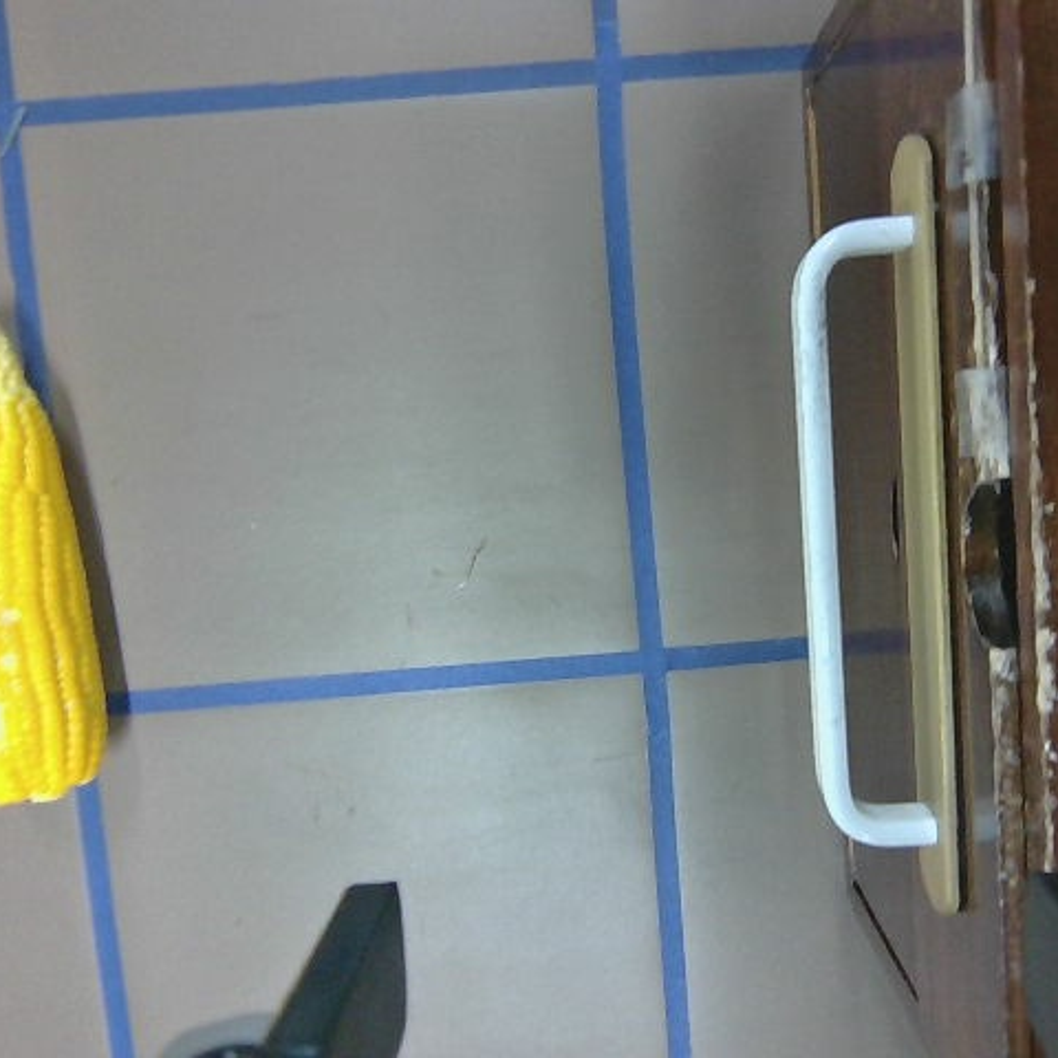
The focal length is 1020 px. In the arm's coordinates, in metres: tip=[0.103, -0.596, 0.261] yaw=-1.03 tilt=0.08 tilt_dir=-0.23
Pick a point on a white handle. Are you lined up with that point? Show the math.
White handle: pixel (873, 825)
Spot straight below the gripper: (625, 635)
Error right in the picture ≈ 0.059 m
Error up in the picture ≈ -0.028 m
Picture right, in the arm's axes = (cos(yaw), sin(yaw)) = (cos(-1.03), sin(-1.03)) = (0.515, -0.857)
Picture up, in the arm's axes = (-sin(yaw), cos(yaw)) = (0.857, 0.515)
Move = error right · picture right + error up · picture up = 0.059 · (0.515, -0.857) + (-0.028) · (0.857, 0.515) = (0.006, -0.065) m
New position = tip + move = (0.103, -0.596) + (0.006, -0.065) = (0.109, -0.661) m
Distance to move = √(0.006² + (-0.065)²) = 0.065 m
Lined up (within 0.02 m)? 0.065 ≥ 0.02, so no
